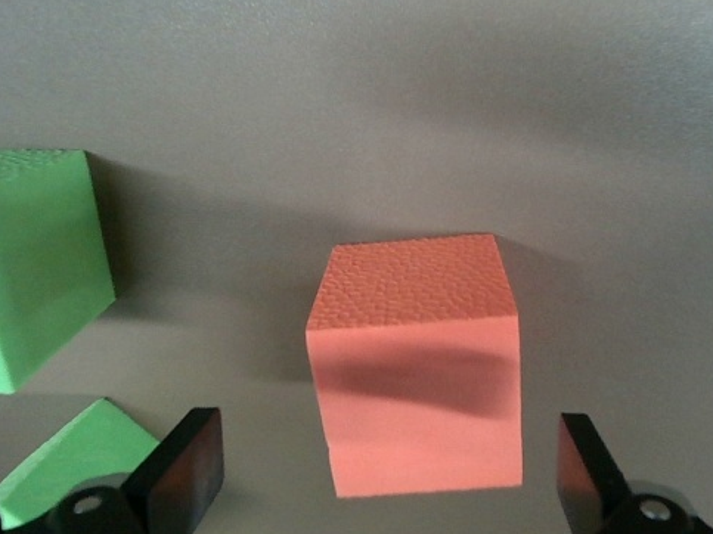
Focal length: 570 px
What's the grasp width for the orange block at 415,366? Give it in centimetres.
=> 6.0 cm
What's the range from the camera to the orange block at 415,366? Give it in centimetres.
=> 16.4 cm
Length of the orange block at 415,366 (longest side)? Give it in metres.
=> 0.085 m
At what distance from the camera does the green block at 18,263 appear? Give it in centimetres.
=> 16.8 cm
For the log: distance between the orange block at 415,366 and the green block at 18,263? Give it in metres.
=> 0.121 m
